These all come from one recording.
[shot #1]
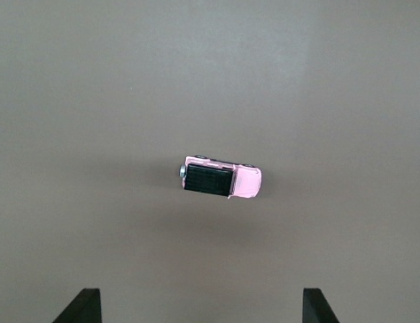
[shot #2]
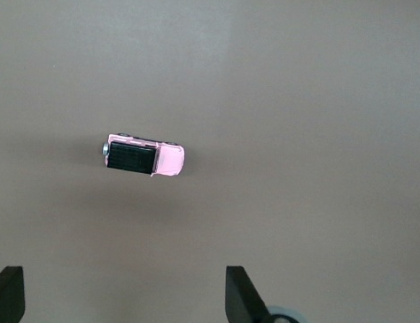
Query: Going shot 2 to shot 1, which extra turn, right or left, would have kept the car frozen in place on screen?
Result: Right
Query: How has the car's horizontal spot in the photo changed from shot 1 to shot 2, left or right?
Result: Left
